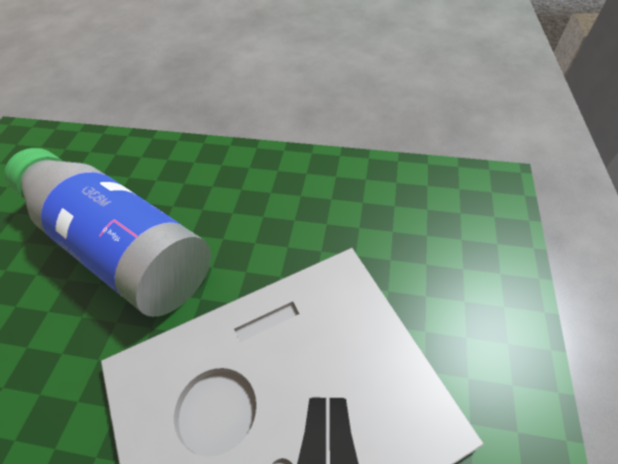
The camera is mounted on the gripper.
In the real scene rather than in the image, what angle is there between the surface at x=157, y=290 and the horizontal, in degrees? 90
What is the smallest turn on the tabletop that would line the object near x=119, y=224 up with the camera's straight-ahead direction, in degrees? 49
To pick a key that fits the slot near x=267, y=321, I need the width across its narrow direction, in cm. 0.8
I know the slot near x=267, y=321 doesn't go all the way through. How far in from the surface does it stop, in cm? 0.3
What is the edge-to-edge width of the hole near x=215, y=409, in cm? 3.5
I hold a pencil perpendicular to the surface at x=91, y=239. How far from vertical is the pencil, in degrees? 35
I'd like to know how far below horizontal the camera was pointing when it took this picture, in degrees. 54
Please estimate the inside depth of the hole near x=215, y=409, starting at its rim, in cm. 0.6
